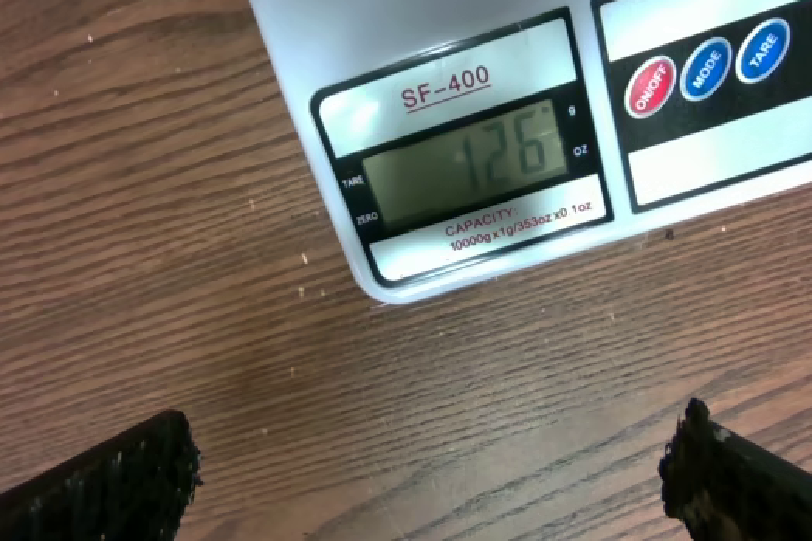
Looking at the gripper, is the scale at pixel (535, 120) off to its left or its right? Right.
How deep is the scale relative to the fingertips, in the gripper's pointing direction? Approx. 6.3 centimetres.
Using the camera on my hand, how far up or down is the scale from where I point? 4.8 centimetres up.
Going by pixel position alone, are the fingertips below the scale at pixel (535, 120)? Yes.
